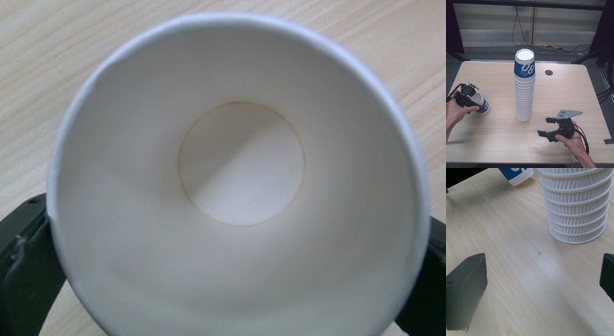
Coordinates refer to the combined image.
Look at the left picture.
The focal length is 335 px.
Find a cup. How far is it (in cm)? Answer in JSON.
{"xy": [236, 192], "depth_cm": 14.1}
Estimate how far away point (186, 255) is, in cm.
10.4
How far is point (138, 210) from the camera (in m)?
0.10
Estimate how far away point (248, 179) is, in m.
0.14
